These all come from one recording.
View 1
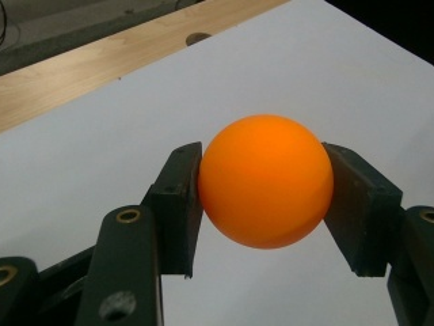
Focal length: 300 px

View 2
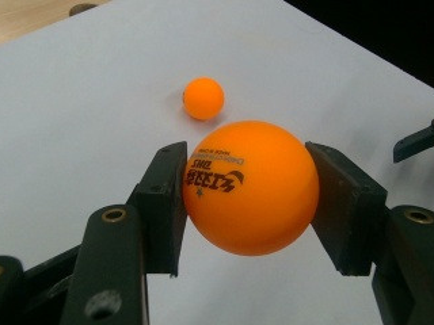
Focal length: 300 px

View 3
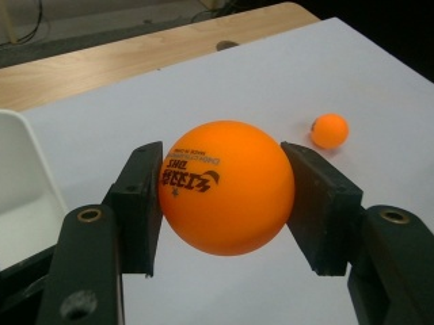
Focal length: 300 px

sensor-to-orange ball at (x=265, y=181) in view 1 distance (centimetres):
8.1
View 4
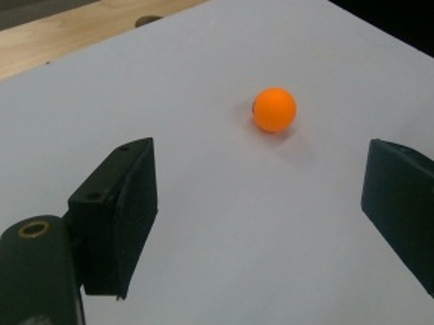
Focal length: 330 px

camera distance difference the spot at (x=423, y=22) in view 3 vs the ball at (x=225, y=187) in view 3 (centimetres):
69.2
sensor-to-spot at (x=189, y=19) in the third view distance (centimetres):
175.8
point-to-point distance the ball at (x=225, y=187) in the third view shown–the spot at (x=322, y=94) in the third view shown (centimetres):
38.9
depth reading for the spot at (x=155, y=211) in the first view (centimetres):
7.6
